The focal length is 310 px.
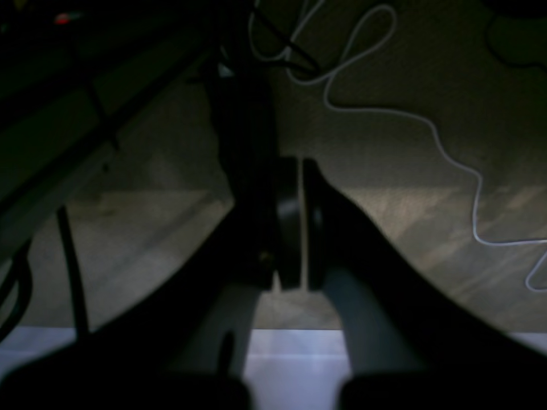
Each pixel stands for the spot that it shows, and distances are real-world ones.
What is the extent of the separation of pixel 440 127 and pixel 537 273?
0.246 meters

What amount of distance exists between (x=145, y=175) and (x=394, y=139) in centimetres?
22.4

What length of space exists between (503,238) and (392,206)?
138 millimetres

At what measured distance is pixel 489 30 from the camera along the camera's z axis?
0.701 ft

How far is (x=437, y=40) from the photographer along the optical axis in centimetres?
22.0

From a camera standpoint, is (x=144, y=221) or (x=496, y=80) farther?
(x=144, y=221)

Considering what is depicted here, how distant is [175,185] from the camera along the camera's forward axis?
0.296m

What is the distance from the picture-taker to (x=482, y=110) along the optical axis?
0.810 ft

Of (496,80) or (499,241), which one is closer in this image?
(496,80)

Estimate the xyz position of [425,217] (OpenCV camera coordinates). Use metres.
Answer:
(0.156, 0.013, 0.309)

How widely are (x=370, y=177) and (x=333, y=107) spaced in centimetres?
7.6

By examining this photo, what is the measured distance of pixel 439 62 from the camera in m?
0.228

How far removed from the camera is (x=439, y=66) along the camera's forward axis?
230 millimetres

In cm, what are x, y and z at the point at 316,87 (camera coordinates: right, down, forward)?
(3.5, -9.3, 24.6)

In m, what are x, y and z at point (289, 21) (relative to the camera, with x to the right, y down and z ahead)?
(0.012, -0.130, 0.221)

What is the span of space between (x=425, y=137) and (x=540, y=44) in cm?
10.2

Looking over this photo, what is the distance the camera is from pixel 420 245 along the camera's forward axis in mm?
329

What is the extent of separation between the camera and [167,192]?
30.1 centimetres

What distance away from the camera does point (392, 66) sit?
23.3 centimetres

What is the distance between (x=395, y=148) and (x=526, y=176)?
0.441 ft
